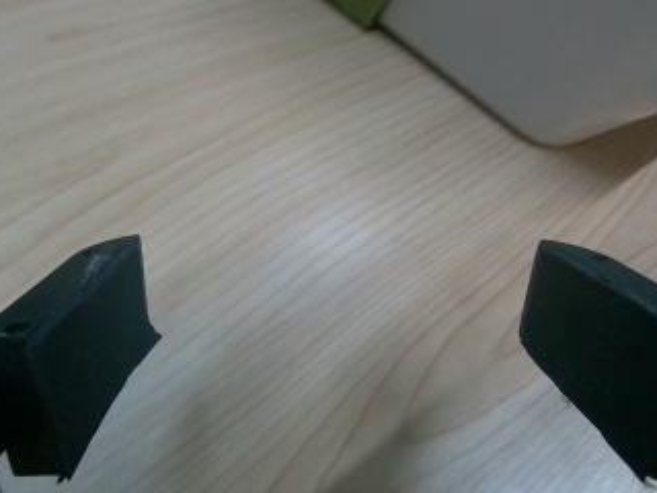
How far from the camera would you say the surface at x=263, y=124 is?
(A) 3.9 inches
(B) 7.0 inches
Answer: (B) 7.0 inches
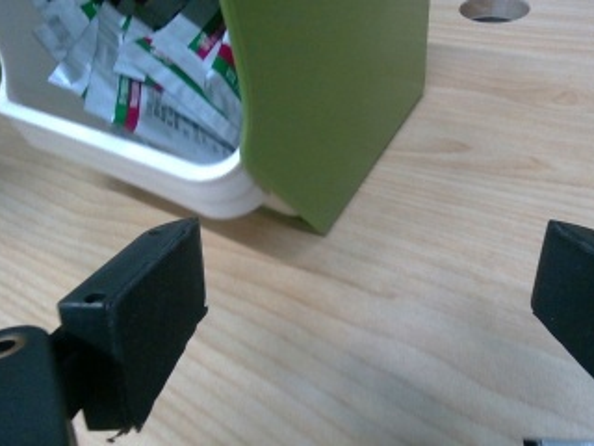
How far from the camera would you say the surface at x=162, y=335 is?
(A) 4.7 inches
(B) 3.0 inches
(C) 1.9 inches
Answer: (B) 3.0 inches
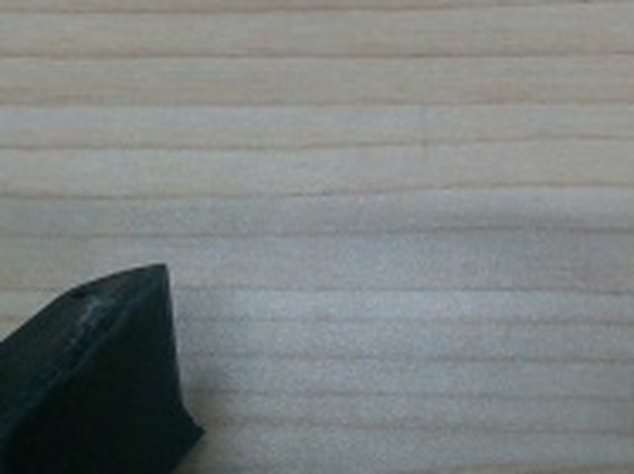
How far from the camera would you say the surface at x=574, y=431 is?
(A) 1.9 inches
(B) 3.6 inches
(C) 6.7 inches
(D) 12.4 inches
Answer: (B) 3.6 inches
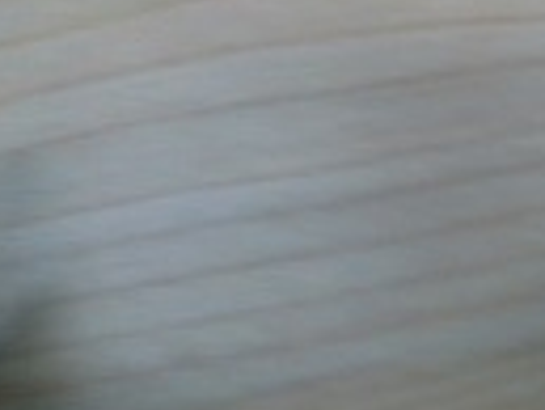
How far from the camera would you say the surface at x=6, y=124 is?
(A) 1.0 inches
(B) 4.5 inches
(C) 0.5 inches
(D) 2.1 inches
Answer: (B) 4.5 inches
